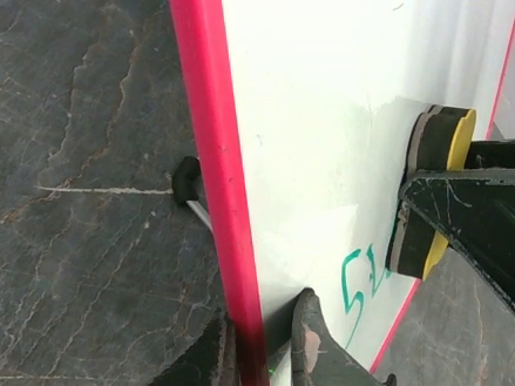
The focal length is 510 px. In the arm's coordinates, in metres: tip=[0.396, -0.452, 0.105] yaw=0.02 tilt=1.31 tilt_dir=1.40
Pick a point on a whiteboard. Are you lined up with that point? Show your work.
Whiteboard: at (327, 45)
Spot straight below the gripper: (265, 306)
Error right in the image ~ -0.021 m, after correcting for the viewing angle (in raw pixels, the point is right of the landing spot)
Error up in the image ~ 0.044 m
Image right, in the arm's axes = (cos(yaw), sin(yaw)) = (cos(0.02), sin(0.02)) = (1.000, 0.020)
Image up, in the arm's axes = (-sin(yaw), cos(yaw)) = (-0.020, 1.000)
Move = error right * image right + error up * image up = -0.021 * (1.000, 0.020) + 0.044 * (-0.020, 1.000) = (-0.022, 0.044) m
Target = tip + move = (0.396, -0.452) + (-0.022, 0.044) = (0.374, -0.408) m
Distance to move = sqrt((-0.022)**2 + 0.044**2) = 0.049 m
Lined up (within 0.02 m)? 0.049 >= 0.02, so no
